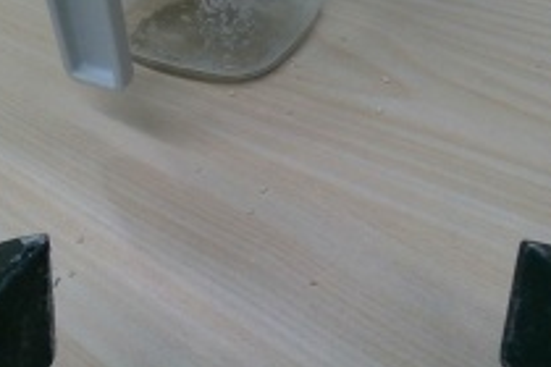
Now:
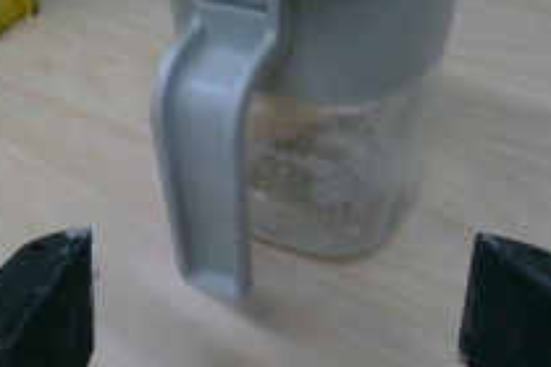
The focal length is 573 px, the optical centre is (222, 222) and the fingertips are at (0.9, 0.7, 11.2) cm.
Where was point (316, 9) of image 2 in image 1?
out of view
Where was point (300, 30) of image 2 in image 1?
out of view
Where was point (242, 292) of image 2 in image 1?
[122, 83]
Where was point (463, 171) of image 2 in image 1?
[359, 13]
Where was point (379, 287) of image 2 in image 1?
[269, 103]
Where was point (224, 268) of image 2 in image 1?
[103, 63]
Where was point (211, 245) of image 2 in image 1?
[89, 43]
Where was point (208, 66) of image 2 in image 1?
out of view
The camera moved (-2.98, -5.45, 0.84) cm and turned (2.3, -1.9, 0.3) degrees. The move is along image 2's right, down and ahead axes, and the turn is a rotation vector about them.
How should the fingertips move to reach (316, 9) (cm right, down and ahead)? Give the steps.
In image 1: out of view, so can't triangulate
Depth ≈ 12.9 cm
Right of the camera = (x − centre x) × depth ÷ focal length = (316 − 222) × 12.9 ÷ 573 = 2.1 cm
Down from the camera = (y − centre y) × depth ÷ focal length = (9 − 222) × 12.9 ÷ 573 = -4.8 cm
From the fingertips = (right, down, depth) − fingertips = (2.1, -4.8, 12.9) − (0.9, 0.7, 11.2) = (1.2, -5.5, 1.7) cm
Between the fingers? no
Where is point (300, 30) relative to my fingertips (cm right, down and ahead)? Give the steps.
In image 1: out of view, so can't triangulate
Depth ≈ 13.4 cm
Right of the camera = (x − centre x) × depth ÷ focal length = (300 − 222) × 13.4 ÷ 573 = 1.8 cm
Down from the camera = (y − centre y) × depth ÷ focal length = (30 − 222) × 13.4 ÷ 573 = -4.5 cm
From the fingertips = (right, down, depth) − fingertips = (1.8, -4.5, 13.4) − (0.9, 0.7, 11.2) = (0.9, -5.2, 2.2) cm
Between the fingers? no
